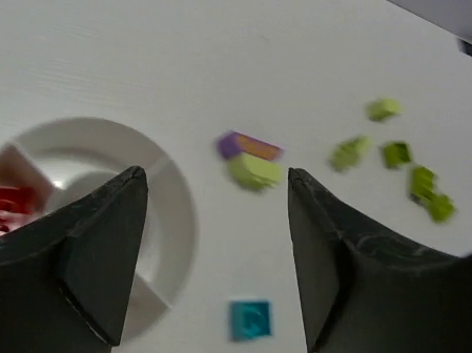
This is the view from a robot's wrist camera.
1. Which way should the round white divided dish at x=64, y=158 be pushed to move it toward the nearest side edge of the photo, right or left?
Left
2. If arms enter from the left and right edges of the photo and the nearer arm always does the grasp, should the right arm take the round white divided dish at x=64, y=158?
No
